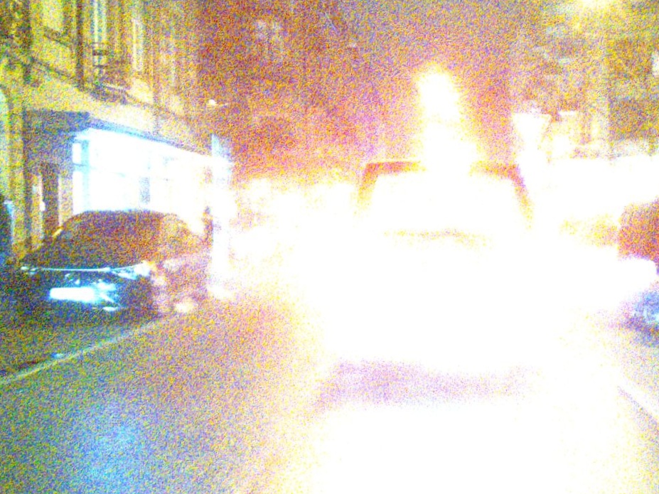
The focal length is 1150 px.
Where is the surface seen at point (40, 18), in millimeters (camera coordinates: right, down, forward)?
(-5736, -4363, 23751)

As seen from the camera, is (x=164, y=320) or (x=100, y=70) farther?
(x=100, y=70)

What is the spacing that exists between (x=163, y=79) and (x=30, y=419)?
84.4ft

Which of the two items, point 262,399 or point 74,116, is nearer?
point 262,399

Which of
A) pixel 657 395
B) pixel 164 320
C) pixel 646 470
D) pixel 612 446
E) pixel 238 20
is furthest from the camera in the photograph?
pixel 238 20

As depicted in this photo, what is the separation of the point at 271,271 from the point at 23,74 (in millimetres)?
10094

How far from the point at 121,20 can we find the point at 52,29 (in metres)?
4.87

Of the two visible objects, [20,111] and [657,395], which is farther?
[20,111]

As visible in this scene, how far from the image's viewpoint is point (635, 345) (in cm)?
1329

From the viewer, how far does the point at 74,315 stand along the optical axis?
1608 cm

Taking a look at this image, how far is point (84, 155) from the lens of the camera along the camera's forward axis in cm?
2707

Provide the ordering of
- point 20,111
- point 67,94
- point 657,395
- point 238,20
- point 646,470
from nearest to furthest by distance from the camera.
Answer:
point 646,470, point 657,395, point 20,111, point 67,94, point 238,20

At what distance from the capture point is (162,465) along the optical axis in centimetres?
735

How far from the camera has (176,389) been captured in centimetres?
1024

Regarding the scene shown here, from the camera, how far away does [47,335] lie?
15948 millimetres

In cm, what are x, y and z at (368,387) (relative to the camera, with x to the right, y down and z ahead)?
(34, 116, 1000)

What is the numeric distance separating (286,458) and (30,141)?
17.1 m

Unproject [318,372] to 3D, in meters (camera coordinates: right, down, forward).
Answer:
(-0.10, 1.13, 11.04)

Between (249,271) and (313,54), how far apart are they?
47.6 m

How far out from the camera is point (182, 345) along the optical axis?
542 inches

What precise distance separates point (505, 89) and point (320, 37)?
4994 cm

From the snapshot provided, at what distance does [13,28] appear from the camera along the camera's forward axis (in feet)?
74.7

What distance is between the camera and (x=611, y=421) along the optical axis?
852 cm
